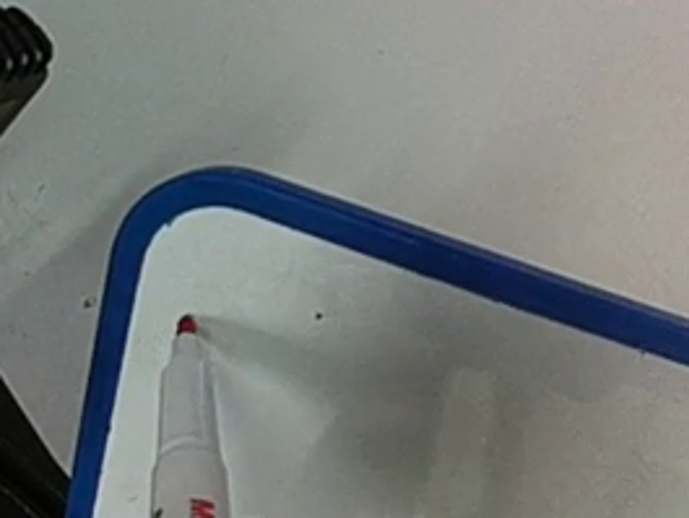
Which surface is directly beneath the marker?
The marker is on or just over the whiteboard.

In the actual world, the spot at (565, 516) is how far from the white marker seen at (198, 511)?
approximately 65 millimetres

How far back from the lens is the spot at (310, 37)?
approximately 433 millimetres

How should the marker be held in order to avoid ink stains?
By the barrel, away from the tip.

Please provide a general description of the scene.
A white marker with a red tip appears at the corner of a whiteboard that has a rounded blue border. The board is set against a plain, light grey surface. Dark objects are partly visible at the left edge of the view.

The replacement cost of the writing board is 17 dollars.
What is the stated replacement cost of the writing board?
The stated replacement cost is 17 dollars.

